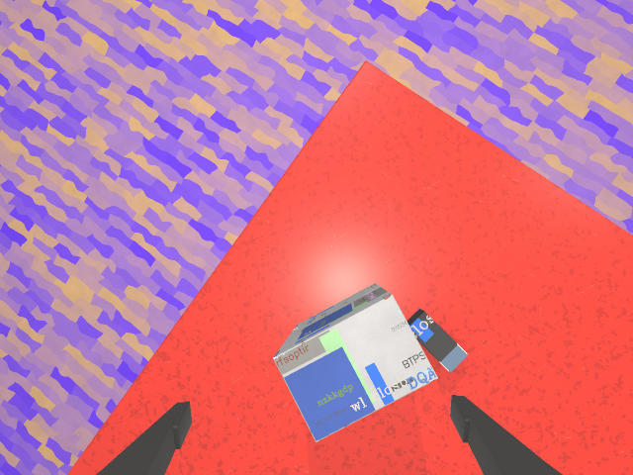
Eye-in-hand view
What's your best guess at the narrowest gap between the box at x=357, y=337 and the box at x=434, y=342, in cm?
0.4 centimetres

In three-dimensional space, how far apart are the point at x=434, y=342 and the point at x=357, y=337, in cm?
14.3 centimetres

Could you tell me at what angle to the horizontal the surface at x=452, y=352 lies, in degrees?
0°

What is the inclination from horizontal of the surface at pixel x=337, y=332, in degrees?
0°

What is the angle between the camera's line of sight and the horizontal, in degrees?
85°

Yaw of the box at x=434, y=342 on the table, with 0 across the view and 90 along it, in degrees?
45°

